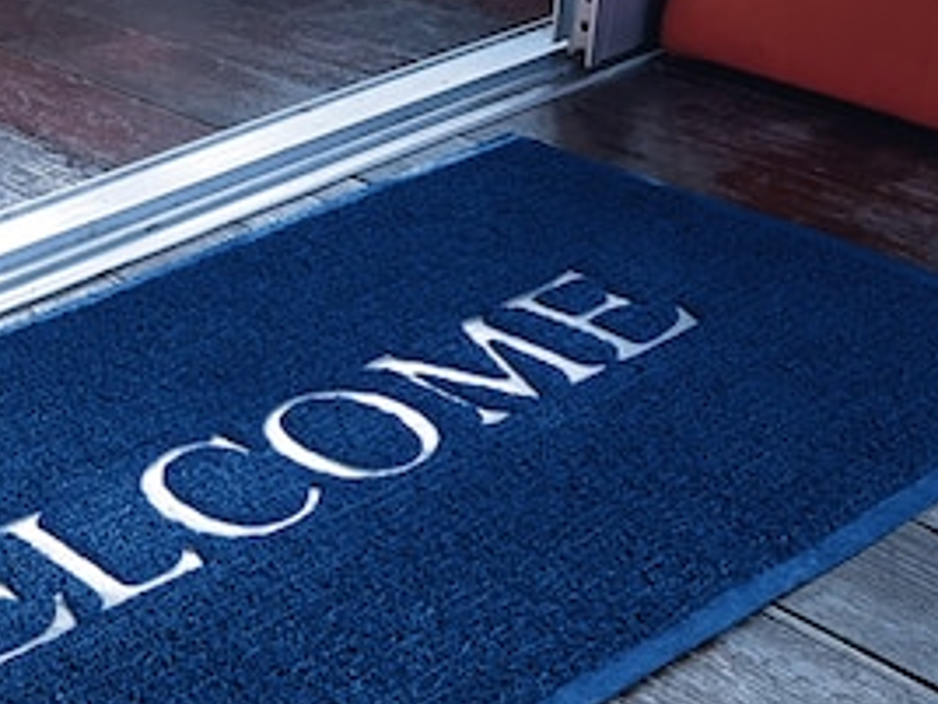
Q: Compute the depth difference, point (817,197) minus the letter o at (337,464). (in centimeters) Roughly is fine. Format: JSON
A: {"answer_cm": 28}
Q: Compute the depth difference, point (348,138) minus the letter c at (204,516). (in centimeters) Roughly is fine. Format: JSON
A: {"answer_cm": 45}
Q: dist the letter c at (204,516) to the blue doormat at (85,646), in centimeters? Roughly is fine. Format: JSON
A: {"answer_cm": 14}
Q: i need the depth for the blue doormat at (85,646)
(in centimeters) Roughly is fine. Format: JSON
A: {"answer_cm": 157}
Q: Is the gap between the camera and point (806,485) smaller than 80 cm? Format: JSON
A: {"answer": false}
